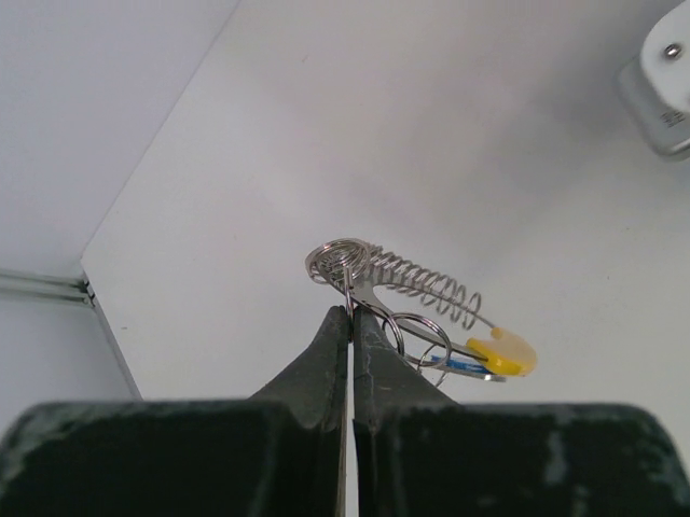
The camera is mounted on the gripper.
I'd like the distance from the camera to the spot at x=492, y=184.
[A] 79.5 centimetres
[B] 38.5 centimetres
[B] 38.5 centimetres
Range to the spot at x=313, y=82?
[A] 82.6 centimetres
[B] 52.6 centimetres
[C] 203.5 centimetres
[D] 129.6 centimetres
[B] 52.6 centimetres
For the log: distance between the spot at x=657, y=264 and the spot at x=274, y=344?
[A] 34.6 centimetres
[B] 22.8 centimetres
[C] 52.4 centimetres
[A] 34.6 centimetres
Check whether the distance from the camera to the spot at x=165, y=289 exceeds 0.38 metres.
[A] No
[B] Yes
[B] Yes
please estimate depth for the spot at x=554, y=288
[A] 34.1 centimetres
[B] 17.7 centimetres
[A] 34.1 centimetres
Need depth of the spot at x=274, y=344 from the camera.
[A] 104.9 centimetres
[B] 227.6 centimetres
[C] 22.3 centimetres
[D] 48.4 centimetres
[D] 48.4 centimetres
